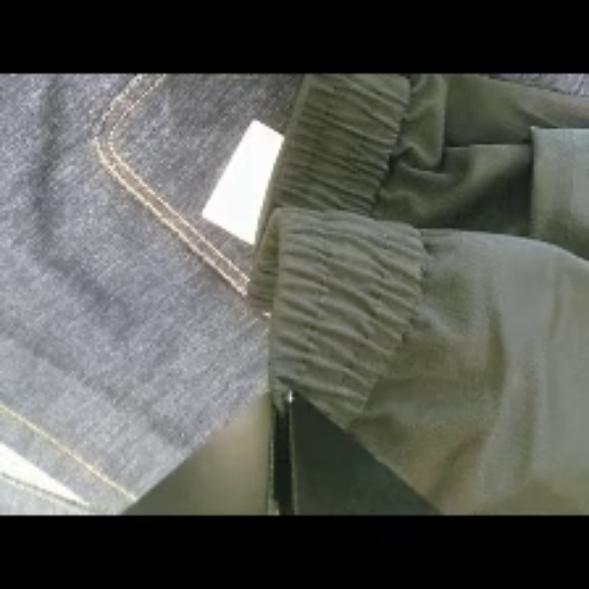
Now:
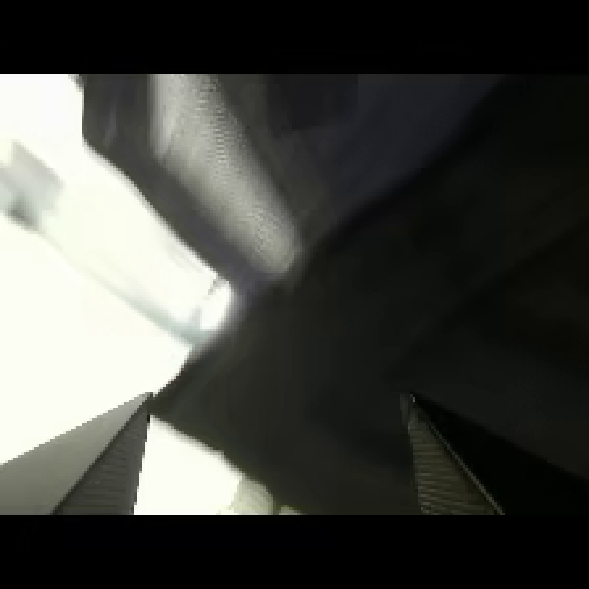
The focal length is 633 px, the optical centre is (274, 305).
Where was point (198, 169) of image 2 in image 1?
out of view
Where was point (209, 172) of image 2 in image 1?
out of view
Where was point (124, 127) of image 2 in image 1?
out of view
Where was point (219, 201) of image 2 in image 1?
out of view
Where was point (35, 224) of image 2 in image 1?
out of view
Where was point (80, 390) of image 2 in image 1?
out of view
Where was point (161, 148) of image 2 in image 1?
out of view
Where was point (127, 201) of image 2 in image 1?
out of view
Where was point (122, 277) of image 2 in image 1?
out of view
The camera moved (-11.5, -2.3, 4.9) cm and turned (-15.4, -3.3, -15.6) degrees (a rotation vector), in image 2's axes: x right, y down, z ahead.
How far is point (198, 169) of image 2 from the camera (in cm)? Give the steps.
Same point in image 1: out of view, so can't triangulate
Depth by eye ≈ 24.1 cm
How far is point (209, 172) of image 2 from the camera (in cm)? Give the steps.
Same point in image 1: out of view, so can't triangulate
Depth by eye ≈ 24.1 cm
